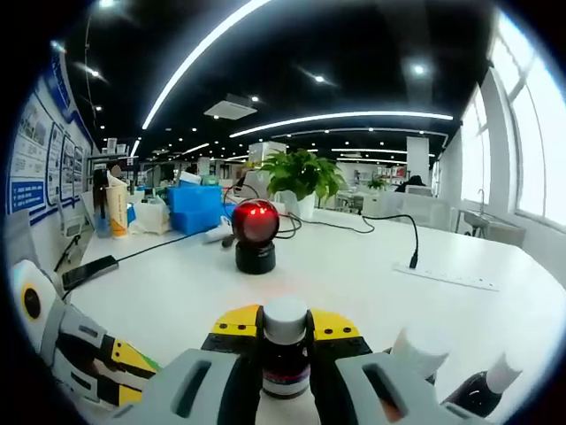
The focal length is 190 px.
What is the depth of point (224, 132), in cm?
498.9
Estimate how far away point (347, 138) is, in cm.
487.1
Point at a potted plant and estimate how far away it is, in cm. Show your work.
Pixel: (302, 174)
Endpoints: (278, 153), (320, 197)
Size in pixels = sqrt((320 - 278)**2 + (197 - 153)**2) = 61 px
Actual size ~ 25.7 cm
Depth = focal length * actual size / size in pixels = 190 * 25.7 / 61 = 80.0 cm
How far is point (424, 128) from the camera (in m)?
3.524
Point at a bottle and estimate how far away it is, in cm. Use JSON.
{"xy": [286, 365], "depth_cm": 8.6}
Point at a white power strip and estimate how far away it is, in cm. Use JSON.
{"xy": [405, 270], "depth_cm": 35.2}
